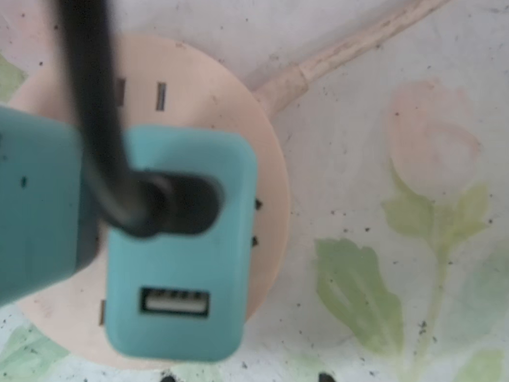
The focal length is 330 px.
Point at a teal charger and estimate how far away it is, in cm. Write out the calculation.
Location: (179, 278)
Endpoints: (108, 237), (250, 249)
Span in pixels = sqrt((250 - 108)**2 + (249 - 237)**2) = 143 px
Actual span ~ 2.5 cm
Distance = focal length * actual span / span in pixels = 330 * 2.5 / 143 = 5.8 cm
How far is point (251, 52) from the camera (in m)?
0.13
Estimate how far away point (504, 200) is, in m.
0.12
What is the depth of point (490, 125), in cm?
12.3
